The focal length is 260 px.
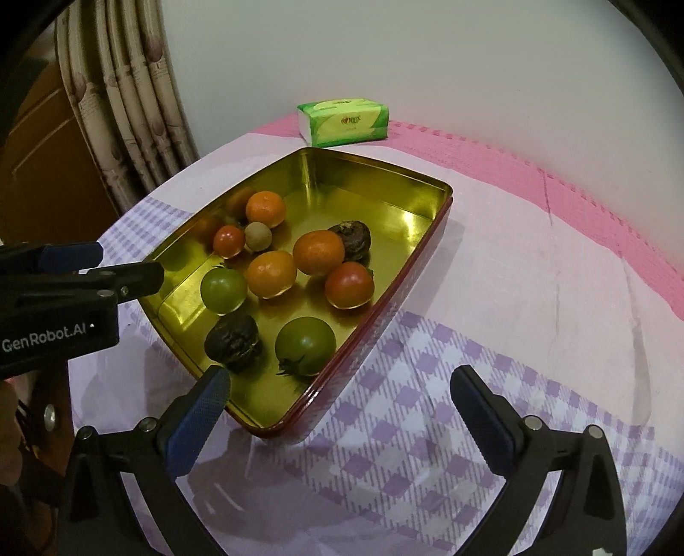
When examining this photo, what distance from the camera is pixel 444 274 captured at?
20.5 cm

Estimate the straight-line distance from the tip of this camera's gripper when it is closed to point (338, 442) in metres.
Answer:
0.052

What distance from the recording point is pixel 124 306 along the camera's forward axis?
0.204 meters

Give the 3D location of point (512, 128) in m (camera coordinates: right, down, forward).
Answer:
(0.301, -0.281, 0.317)

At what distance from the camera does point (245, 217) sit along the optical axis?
0.248 meters

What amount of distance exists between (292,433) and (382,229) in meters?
0.190

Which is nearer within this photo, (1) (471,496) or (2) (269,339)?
(1) (471,496)

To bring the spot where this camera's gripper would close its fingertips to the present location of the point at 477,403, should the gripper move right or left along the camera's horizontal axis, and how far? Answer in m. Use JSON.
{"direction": "right", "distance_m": 0.048}

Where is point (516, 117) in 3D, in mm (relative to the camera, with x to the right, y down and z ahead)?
(303, -294, 298)

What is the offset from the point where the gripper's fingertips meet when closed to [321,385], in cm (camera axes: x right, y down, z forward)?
(-0.9, 0.7, -1.6)

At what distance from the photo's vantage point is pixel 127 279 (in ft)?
0.308

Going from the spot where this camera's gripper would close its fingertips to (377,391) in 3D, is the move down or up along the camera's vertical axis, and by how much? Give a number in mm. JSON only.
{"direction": "down", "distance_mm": 26}

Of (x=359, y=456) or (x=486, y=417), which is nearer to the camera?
(x=486, y=417)

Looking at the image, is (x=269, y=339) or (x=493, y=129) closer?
(x=269, y=339)

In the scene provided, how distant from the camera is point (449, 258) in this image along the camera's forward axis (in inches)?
8.48

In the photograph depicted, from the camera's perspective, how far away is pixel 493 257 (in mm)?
214

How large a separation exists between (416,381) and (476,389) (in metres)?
0.075

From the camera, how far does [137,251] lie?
0.256 m

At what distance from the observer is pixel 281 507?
0.358ft

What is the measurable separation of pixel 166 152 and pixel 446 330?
1.182 metres

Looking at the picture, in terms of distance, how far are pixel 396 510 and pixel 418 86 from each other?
0.575 metres

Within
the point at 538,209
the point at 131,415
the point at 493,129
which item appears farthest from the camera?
the point at 493,129

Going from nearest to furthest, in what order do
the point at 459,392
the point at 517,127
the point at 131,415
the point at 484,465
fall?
the point at 459,392 < the point at 484,465 < the point at 131,415 < the point at 517,127

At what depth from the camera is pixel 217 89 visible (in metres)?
0.610

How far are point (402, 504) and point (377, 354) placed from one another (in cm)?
9.9

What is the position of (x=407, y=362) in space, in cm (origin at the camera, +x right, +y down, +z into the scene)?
(4.4, 4.7, 16.2)

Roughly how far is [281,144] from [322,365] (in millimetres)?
397
